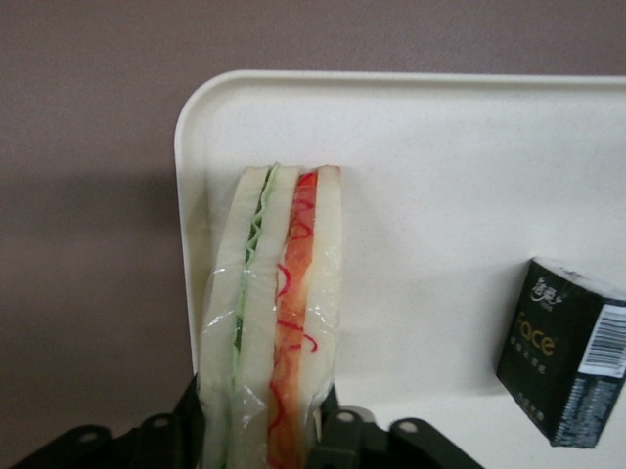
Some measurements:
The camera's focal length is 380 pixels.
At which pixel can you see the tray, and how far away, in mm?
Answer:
(440,195), 193 millimeters
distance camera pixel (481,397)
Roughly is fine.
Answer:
224 millimeters
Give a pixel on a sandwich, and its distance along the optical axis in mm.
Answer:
(280,322), 134 millimeters
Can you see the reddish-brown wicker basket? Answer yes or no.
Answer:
no
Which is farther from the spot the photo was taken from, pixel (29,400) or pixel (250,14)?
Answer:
pixel (29,400)
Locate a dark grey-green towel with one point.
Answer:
This image doesn't seem to have a dark grey-green towel in it.
